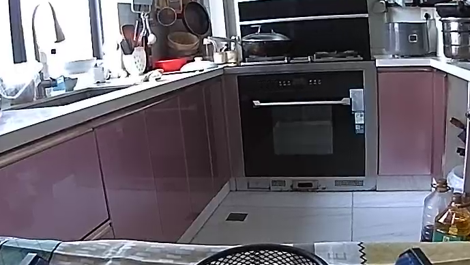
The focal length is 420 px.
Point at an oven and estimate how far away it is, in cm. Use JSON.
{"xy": [306, 122], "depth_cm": 243.5}
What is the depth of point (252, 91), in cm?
247.5
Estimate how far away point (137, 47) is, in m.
2.446
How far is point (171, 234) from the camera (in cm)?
179.0
